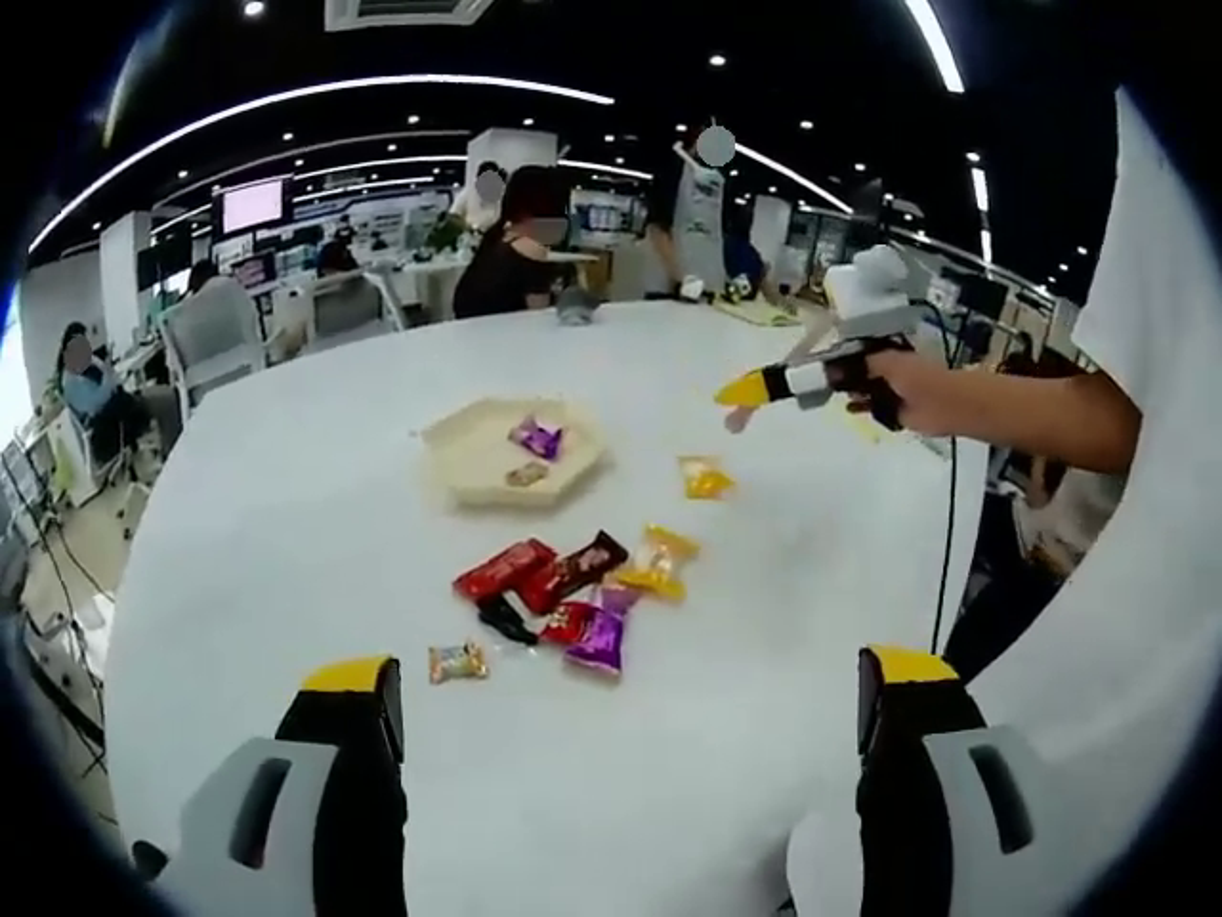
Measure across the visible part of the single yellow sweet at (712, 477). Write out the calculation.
True size: about 5.2 cm
Edge pixels: (682, 477), (730, 477)
Apparent size = 730 - 682 = 48 px
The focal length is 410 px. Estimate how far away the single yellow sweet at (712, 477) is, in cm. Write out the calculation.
Depth = focal length * true size / apparent size = 410 * 5.2 / 48 = 44.4 cm
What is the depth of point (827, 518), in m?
0.411
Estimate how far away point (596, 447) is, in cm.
45.8
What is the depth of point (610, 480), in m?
0.437
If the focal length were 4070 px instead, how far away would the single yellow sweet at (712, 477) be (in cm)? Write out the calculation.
Depth = focal length * true size / apparent size = 4070 * 5.2 / 48 = 440.9 cm
